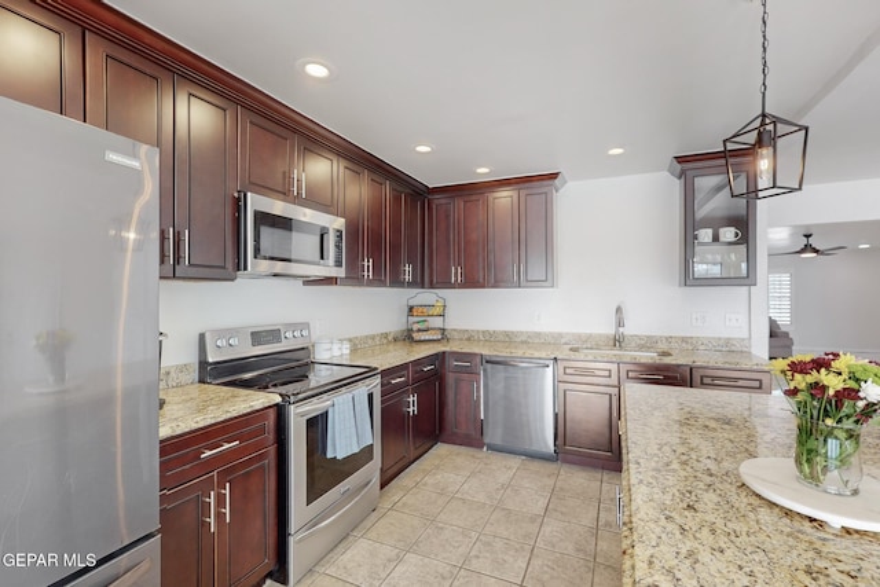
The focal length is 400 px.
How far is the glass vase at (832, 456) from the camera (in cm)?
90.6
